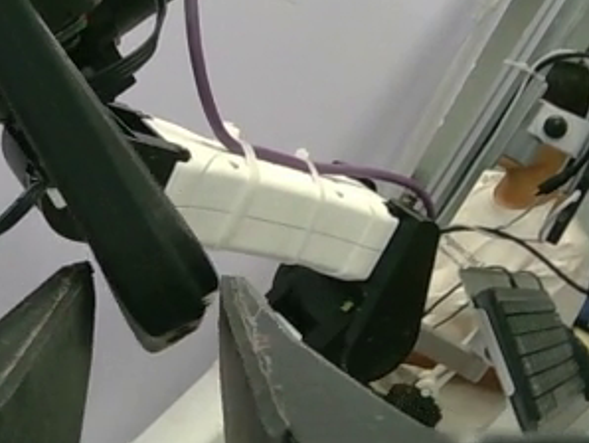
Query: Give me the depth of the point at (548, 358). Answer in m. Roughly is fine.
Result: 0.84 metres
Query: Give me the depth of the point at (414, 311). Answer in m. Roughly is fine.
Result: 0.53 metres
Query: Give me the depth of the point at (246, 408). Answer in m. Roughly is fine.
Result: 0.10 metres
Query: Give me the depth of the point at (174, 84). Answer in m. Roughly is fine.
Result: 0.80 metres
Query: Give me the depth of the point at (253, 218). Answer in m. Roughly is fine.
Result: 0.43 metres
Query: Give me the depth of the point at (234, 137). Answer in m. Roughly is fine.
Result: 0.44 metres
